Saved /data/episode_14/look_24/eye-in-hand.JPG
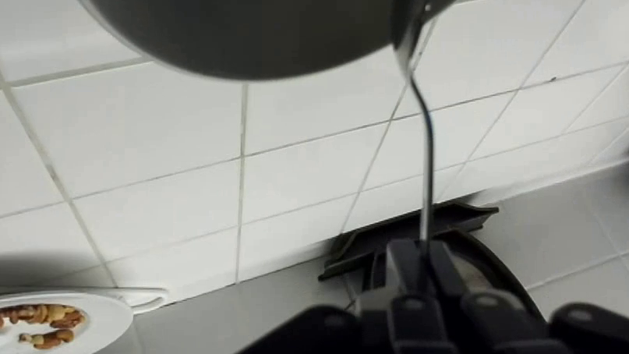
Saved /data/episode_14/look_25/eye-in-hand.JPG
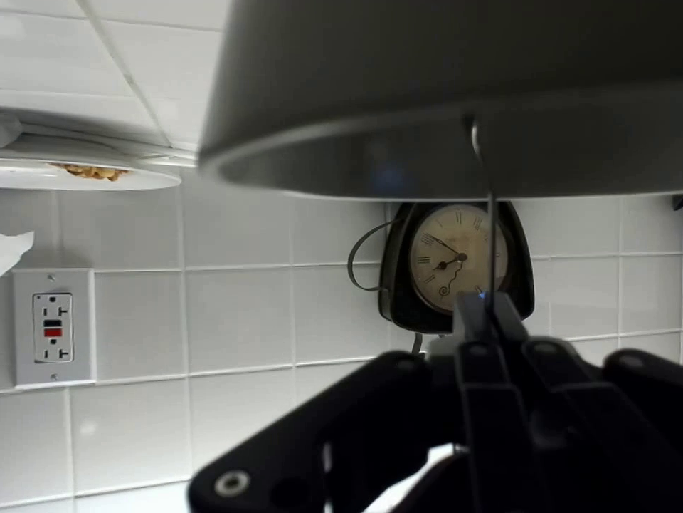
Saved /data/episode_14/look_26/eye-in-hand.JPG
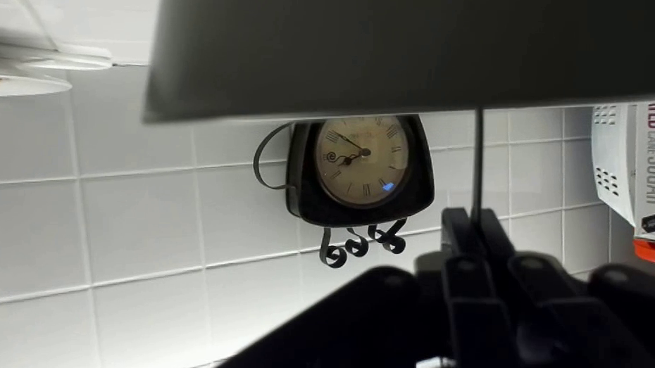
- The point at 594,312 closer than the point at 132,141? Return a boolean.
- true
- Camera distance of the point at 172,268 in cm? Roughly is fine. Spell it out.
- fifty-eight centimetres
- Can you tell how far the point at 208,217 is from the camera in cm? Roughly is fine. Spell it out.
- fifty-nine centimetres
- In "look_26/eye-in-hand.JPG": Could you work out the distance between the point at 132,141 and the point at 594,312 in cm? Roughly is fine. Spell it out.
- fifty-three centimetres
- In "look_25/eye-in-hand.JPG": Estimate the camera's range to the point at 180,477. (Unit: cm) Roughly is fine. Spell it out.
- fifty-seven centimetres
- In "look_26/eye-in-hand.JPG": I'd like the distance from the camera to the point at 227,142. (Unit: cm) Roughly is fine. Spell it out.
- fifty-nine centimetres
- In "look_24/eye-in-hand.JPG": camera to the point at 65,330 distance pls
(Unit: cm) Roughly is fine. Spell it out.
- forty-eight centimetres
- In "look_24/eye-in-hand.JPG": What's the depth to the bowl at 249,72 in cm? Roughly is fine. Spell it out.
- twenty centimetres
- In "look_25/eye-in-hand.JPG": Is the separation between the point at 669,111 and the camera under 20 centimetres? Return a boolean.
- true
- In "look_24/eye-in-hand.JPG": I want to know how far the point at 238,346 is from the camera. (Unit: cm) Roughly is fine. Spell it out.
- fifty-seven centimetres
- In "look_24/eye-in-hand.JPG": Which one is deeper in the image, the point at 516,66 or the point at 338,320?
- the point at 516,66
